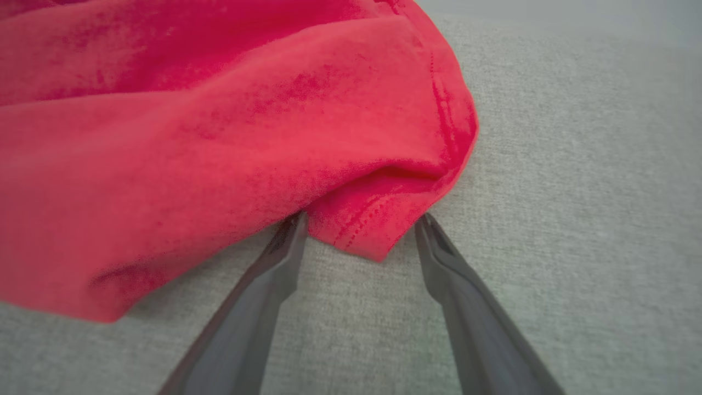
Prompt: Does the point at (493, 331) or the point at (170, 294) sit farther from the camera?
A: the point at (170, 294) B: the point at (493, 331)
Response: A: the point at (170, 294)

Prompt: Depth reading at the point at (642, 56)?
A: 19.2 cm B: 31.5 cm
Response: A: 19.2 cm

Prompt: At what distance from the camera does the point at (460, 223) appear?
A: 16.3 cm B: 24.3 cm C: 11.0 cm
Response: C: 11.0 cm

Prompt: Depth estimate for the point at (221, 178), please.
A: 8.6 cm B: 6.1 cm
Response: A: 8.6 cm

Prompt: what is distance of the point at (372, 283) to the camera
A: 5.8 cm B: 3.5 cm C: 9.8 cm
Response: C: 9.8 cm

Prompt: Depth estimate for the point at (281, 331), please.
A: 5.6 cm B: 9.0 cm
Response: B: 9.0 cm

